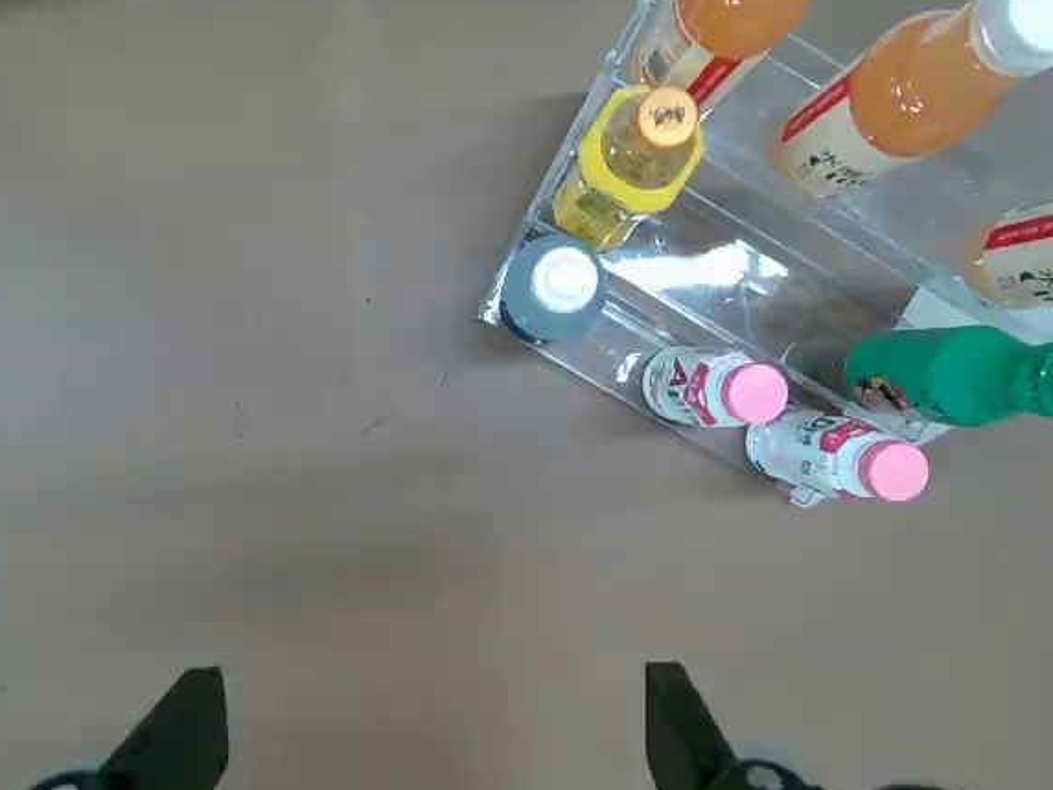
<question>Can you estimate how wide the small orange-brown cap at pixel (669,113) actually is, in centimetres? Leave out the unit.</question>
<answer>2.9</answer>
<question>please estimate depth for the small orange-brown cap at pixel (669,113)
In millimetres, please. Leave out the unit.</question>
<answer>336</answer>
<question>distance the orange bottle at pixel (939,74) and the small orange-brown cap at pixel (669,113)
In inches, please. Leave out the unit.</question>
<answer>4.4</answer>
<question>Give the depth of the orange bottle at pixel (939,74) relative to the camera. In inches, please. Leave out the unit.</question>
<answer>11.9</answer>
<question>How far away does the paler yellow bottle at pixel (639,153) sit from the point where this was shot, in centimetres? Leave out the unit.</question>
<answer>35.4</answer>
